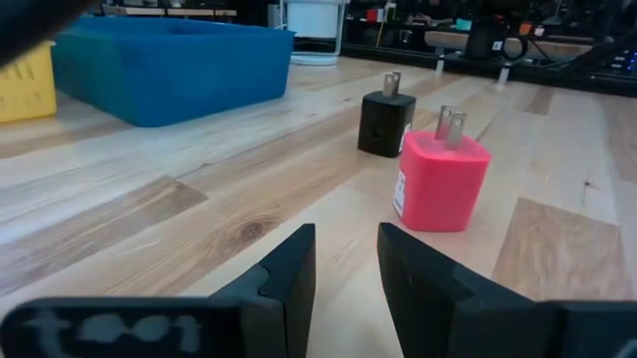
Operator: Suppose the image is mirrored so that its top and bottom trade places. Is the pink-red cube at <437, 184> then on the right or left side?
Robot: right
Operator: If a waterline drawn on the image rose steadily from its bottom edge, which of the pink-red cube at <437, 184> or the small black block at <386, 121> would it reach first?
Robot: the pink-red cube
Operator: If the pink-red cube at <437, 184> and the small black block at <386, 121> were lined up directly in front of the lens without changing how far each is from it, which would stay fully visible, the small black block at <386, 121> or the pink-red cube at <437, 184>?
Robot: the pink-red cube
